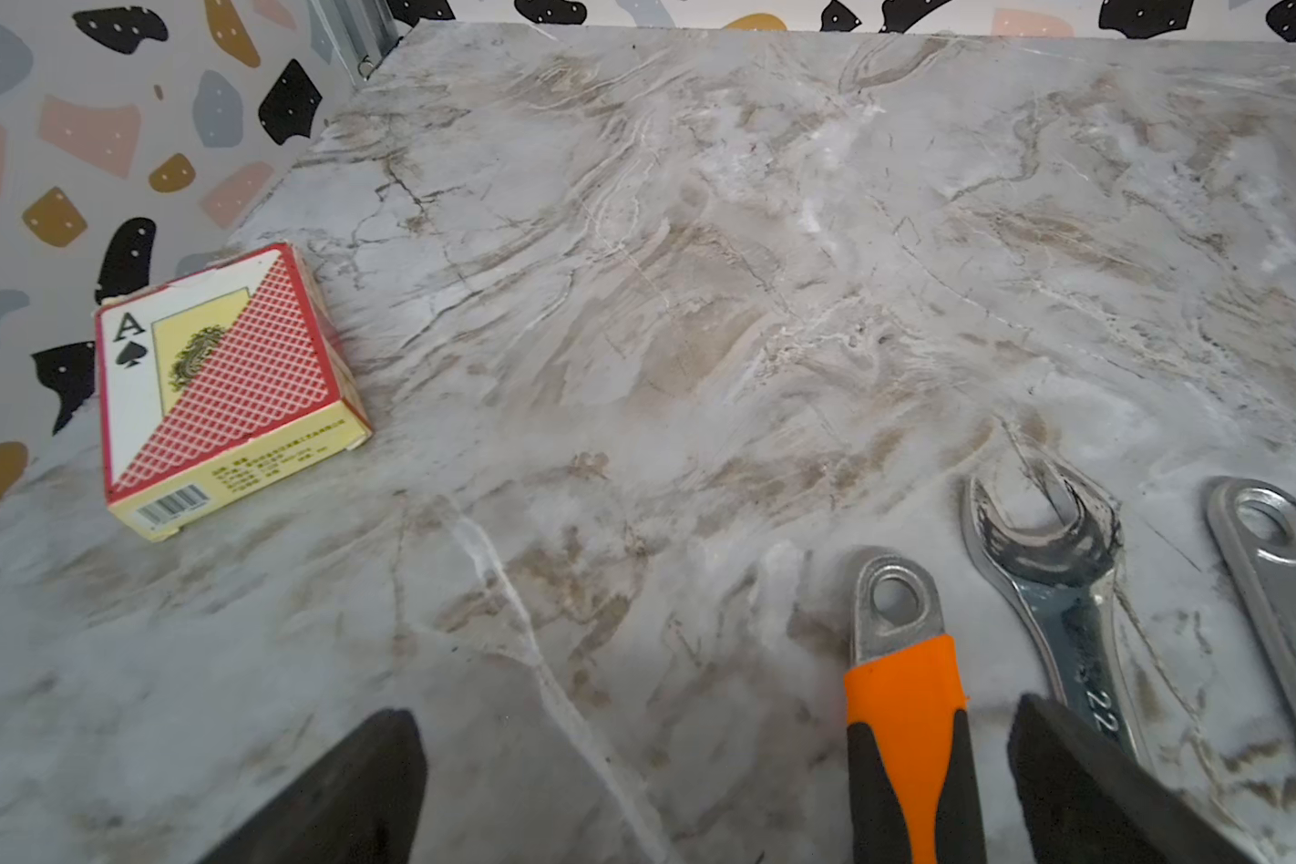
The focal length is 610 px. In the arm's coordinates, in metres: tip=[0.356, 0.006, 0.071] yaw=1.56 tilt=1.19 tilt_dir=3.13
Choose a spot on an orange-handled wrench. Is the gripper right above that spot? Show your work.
Orange-handled wrench: pixel (905, 709)
Spot straight below the gripper: (722, 809)
Gap right in the picture ≈ 0.042 m
Gap up in the picture ≈ 0.016 m
Picture right, in the arm's axes = (cos(yaw), sin(yaw)) = (cos(1.56), sin(1.56)) = (0.011, 1.000)
Picture up, in the arm's axes = (-sin(yaw), cos(yaw)) = (-1.000, 0.011)
Move = gap right · picture right + gap up · picture up = 0.042 · (0.011, 1.000) + 0.016 · (-1.000, 0.011) = (-0.016, 0.042) m
Target = tip + move = (0.356, 0.006) + (-0.016, 0.042) = (0.340, 0.048) m
Distance to move = √((-0.016)² + 0.042²) = 0.045 m
Lined up (within 0.02 m)? 0.045 ≥ 0.02, so no
